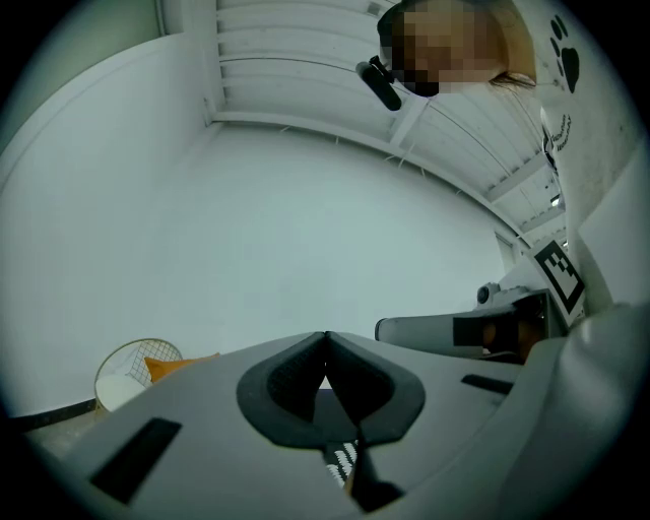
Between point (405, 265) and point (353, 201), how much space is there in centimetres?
76.7

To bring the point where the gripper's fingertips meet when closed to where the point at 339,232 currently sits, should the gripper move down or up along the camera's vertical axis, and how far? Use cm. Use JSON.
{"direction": "up", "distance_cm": 27.3}

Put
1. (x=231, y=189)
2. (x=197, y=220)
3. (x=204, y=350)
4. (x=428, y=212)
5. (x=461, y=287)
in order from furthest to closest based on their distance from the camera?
(x=428, y=212)
(x=461, y=287)
(x=231, y=189)
(x=197, y=220)
(x=204, y=350)

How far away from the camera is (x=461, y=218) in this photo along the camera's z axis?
181.1 centimetres

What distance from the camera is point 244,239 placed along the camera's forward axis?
104.1 centimetres

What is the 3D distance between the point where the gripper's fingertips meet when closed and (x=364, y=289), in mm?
1073

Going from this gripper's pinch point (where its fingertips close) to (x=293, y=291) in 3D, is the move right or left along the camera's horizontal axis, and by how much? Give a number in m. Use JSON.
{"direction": "left", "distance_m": 0.230}

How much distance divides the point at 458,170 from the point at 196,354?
3.708 meters

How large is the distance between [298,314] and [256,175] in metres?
1.269

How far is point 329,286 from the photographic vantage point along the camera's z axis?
3.529 feet

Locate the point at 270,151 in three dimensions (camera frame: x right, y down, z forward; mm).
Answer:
(-594, -1147, 1395)

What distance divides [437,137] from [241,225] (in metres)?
2.536

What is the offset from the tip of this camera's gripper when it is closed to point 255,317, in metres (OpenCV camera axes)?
(-0.455, 0.319, 0.776)

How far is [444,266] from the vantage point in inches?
56.00

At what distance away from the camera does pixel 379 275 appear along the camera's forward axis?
47.28 inches

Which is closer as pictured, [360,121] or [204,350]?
[204,350]

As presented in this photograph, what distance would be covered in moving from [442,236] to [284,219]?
69.08 inches

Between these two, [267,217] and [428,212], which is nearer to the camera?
[267,217]

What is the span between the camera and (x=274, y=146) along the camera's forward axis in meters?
1.433

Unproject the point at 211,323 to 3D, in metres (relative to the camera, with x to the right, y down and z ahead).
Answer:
(-0.726, 0.413, 0.799)

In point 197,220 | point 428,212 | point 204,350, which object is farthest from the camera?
point 428,212

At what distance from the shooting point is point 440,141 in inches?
58.14

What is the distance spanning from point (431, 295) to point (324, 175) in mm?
1565

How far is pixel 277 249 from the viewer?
1.078 metres

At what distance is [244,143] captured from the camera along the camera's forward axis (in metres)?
1.366

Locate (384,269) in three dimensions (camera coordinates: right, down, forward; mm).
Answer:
(486, 92, 1231)

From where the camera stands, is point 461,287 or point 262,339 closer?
point 262,339
